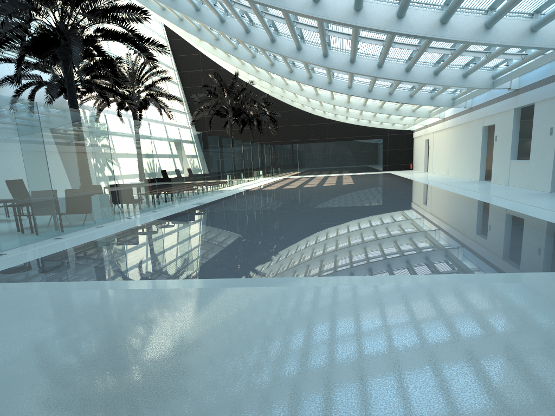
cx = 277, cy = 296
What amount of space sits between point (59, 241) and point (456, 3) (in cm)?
900

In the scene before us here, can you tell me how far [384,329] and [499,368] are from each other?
93 cm

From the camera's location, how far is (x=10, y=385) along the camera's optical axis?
2.97m

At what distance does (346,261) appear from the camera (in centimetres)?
620

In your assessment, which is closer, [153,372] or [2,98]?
[153,372]

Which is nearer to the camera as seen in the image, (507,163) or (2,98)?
(2,98)

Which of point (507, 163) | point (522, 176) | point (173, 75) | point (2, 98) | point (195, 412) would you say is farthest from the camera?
point (173, 75)

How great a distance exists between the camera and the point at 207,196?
2002 centimetres

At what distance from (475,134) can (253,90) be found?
24.3 meters

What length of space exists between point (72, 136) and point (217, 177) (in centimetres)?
1228

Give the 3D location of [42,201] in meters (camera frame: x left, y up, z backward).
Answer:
(4.69, 1.87, -9.40)

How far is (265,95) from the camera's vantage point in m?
37.0

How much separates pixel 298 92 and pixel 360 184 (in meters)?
8.26

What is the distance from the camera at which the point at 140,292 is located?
16.6ft

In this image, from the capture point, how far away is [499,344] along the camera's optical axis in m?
3.18

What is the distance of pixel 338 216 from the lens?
11143 mm

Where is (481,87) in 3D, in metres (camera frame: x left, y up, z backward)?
(-6.94, 7.09, -16.07)

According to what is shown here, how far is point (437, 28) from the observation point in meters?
10.5

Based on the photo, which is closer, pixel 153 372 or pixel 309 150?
pixel 153 372

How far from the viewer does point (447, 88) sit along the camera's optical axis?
18.6 m

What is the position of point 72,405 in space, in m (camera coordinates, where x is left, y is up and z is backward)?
(1.16, -0.62, -2.67)

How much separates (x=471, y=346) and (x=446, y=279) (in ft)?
6.52

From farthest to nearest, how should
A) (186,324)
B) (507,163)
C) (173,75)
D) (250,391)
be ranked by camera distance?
(173,75) > (507,163) > (186,324) > (250,391)
